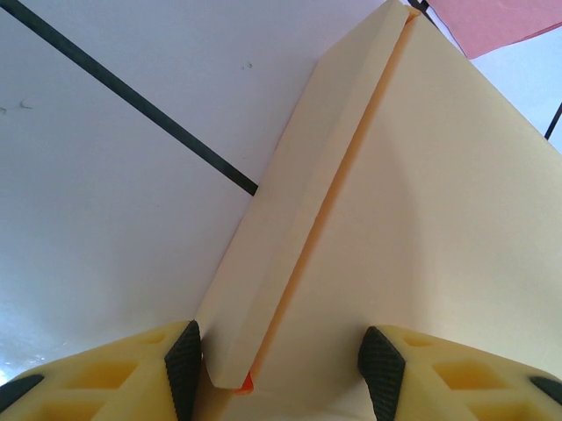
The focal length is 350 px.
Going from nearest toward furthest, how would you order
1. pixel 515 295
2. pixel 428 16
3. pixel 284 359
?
pixel 284 359
pixel 515 295
pixel 428 16

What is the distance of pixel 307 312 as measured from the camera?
0.080 metres

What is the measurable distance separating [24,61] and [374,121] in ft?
0.290

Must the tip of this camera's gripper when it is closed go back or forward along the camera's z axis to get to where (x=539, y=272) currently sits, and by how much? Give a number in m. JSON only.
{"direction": "forward", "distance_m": 0.021}

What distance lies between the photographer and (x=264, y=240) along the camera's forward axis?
0.276ft

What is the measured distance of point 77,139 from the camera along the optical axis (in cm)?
9.2

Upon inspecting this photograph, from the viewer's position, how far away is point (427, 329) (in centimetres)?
9.7

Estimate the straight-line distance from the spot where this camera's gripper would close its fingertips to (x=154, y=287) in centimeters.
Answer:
4.1

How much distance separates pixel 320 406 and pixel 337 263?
0.117 feet

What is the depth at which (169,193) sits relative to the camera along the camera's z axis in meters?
0.103

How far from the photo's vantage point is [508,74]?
157 mm

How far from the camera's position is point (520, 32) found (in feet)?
0.426

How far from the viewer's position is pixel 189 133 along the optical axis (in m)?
0.104

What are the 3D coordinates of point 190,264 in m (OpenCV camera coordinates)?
(-0.028, 0.016, 0.107)

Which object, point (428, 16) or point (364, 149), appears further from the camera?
point (428, 16)

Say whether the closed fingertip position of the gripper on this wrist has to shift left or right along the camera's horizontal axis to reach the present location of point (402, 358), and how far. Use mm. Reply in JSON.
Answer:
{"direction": "right", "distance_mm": 23}

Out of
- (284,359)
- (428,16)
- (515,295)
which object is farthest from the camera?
(428,16)

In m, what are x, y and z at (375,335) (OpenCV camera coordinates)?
(0.024, 0.030, 0.086)

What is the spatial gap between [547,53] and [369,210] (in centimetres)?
15.5

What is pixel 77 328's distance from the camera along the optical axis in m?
0.096

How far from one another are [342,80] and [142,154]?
0.193 ft

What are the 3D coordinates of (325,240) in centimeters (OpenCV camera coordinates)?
(1.1, 0.7, 8.1)

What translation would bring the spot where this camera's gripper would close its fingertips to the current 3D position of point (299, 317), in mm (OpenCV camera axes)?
(3, -10, -14)

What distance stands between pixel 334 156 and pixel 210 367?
5.5 centimetres

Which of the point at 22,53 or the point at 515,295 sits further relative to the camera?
the point at 515,295

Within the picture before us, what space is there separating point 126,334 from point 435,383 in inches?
3.27
